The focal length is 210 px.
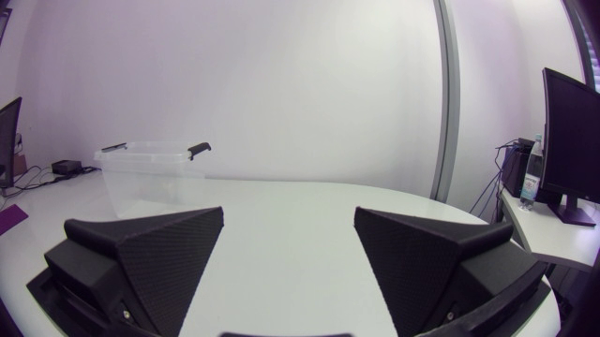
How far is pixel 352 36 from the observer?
0.71 metres

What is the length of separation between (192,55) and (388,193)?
0.90 meters

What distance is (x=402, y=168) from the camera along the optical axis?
2.738ft

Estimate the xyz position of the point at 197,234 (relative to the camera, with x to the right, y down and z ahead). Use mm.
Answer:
(-37, 30, 74)

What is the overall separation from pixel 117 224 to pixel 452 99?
0.78 meters

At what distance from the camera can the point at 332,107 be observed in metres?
0.78

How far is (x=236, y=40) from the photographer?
701 mm

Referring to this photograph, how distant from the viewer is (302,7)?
0.67 metres

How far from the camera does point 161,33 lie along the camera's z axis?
2.169ft

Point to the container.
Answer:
[151,168]

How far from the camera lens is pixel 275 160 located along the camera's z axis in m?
0.81

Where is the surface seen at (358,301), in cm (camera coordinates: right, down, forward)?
(9.8, 21.0, 24.8)

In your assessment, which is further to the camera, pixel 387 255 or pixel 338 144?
pixel 338 144

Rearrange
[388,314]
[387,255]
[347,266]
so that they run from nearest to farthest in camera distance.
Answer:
[387,255] → [388,314] → [347,266]

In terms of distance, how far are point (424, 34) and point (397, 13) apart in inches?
6.01

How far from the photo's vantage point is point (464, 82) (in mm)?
740

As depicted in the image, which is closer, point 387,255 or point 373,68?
point 387,255

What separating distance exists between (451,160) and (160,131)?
3.624 feet
